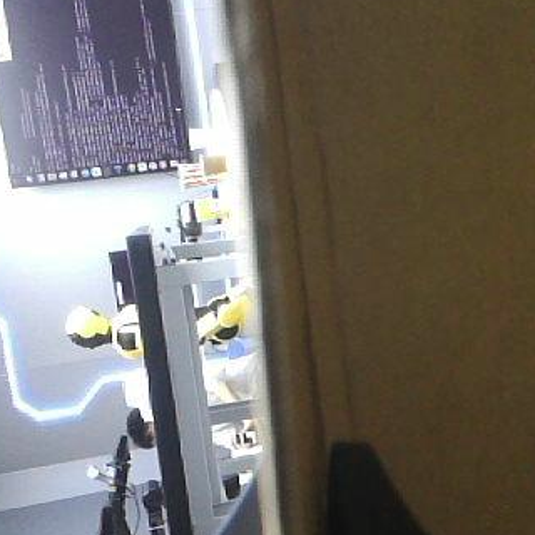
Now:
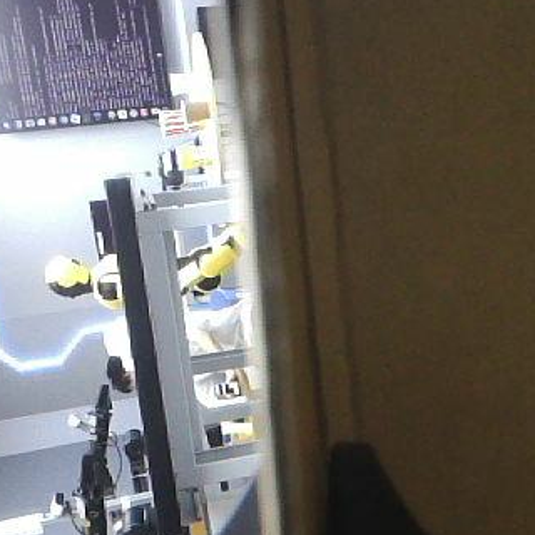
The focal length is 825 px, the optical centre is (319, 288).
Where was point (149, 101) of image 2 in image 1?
[168, 154]
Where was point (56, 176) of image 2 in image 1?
[76, 227]
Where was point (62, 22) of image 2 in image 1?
[84, 79]
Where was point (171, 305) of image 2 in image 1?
[189, 355]
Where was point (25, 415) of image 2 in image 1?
[44, 465]
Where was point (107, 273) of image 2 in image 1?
[127, 323]
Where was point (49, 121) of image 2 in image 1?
[71, 174]
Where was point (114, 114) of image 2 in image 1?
[134, 167]
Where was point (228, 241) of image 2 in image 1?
[245, 292]
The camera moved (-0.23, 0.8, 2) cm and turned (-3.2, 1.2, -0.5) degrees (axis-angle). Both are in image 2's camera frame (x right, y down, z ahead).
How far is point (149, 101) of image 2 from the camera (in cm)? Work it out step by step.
Match in image 1: (168, 154)
Lens distortion: small
With the camera's turn undone = (168, 154) rotated by (3.2, -1.2, 0.5) degrees = (150, 104)
Disparity in y = 104 - 101 = 3 px, too small to triangulate
Depth ≈ 443.5 cm
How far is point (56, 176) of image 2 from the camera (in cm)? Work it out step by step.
Match in image 1: (76, 227)
Lens distortion: small
With the camera's turn undone = (76, 227) rotated by (3.2, -1.2, 0.5) degrees = (56, 178)
Disparity in y = 178 - 176 = 2 px, too small to triangulate
Depth ≈ 444.4 cm
